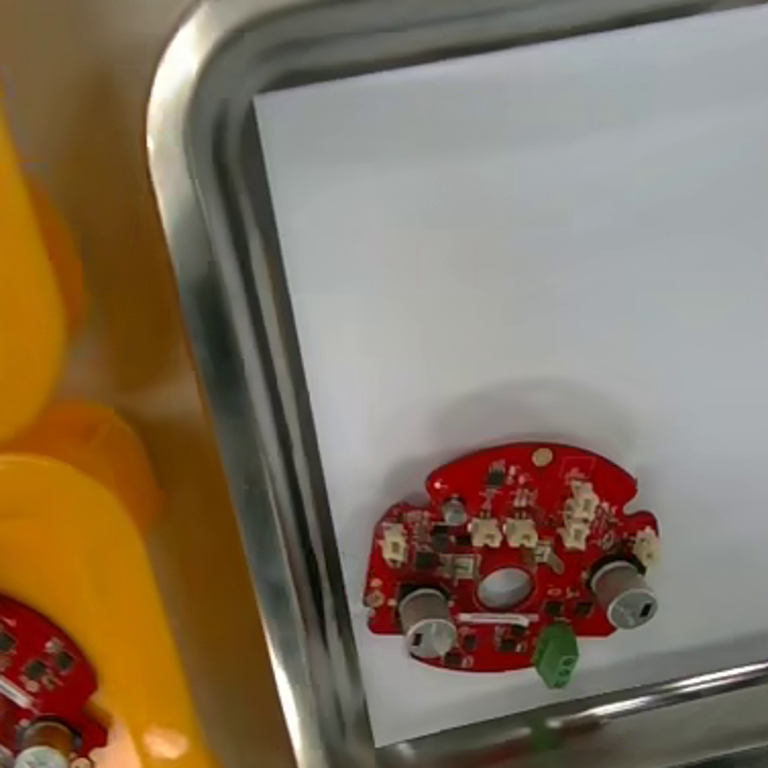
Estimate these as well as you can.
If the green connector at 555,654 were slid straight up to the top edge of the photo, would it still be in the left half?
no
Suppose the round red circuit board at 557,518 gets nudged to the left in the picture; would it end up more centred?
yes
Which way must the camera pan, left or right, for the round red circuit board at 557,518 to leave the frame without ever passing the middle?
left
